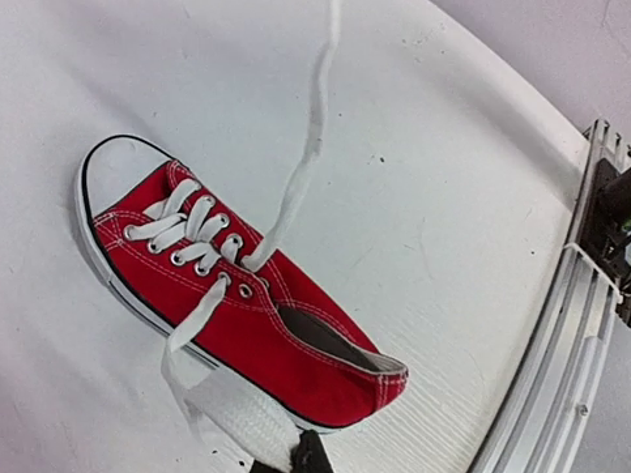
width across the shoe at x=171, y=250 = 7.5 cm
